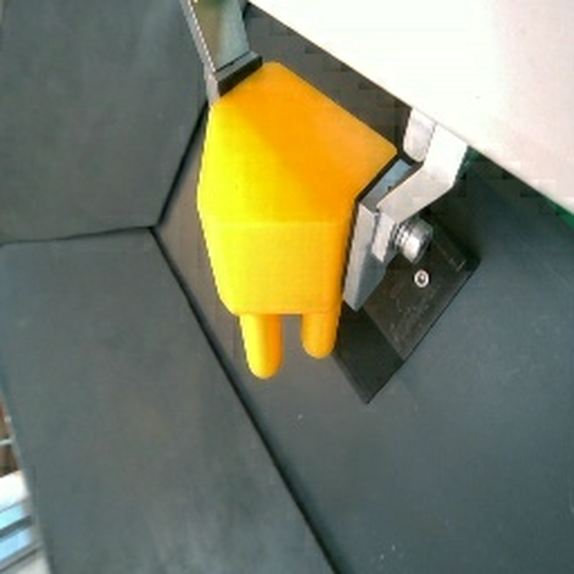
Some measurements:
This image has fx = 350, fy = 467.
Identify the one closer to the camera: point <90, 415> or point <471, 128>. point <471, 128>
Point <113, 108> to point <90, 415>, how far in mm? approximately 252 mm
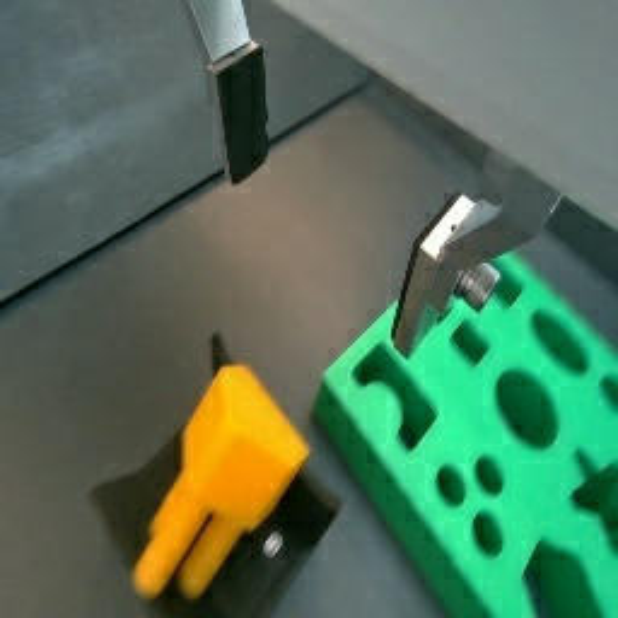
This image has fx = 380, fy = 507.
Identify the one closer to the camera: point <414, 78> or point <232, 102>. point <414, 78>
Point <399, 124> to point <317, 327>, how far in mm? approximately 301 mm
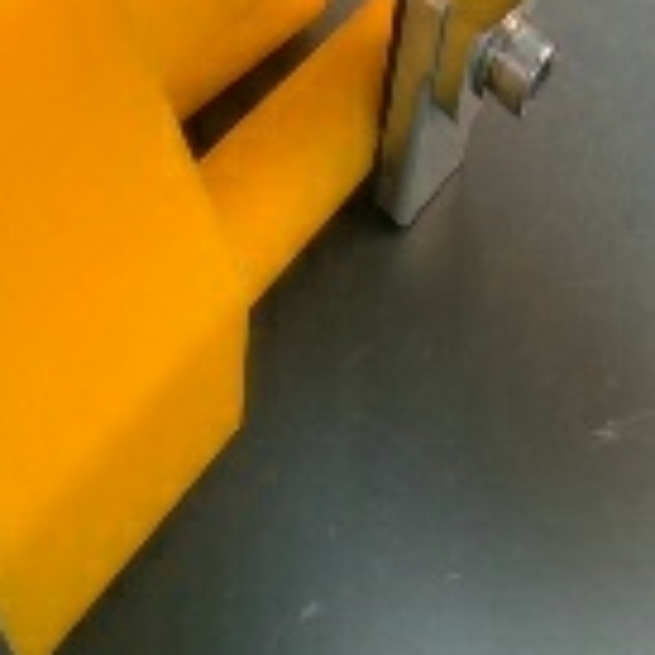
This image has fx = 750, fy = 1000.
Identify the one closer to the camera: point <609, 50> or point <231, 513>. point <231, 513>
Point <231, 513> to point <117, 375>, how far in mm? approximately 37 mm
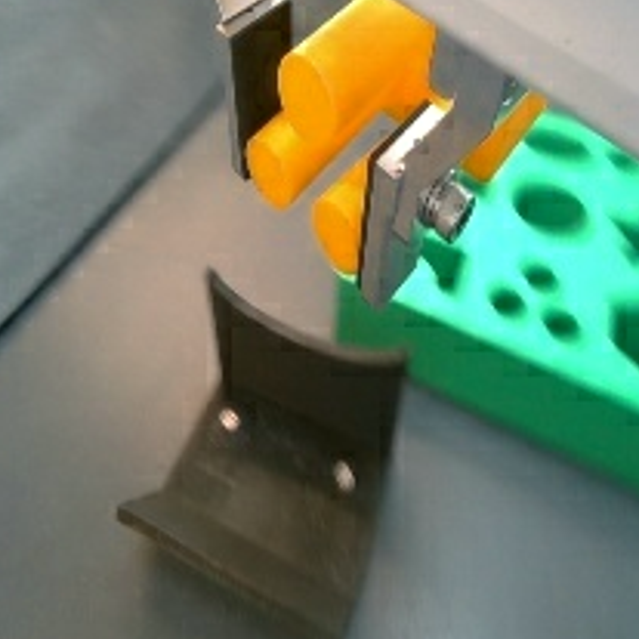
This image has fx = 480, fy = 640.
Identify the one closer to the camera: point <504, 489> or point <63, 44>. point <504, 489>
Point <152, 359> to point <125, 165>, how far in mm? approximately 177 mm
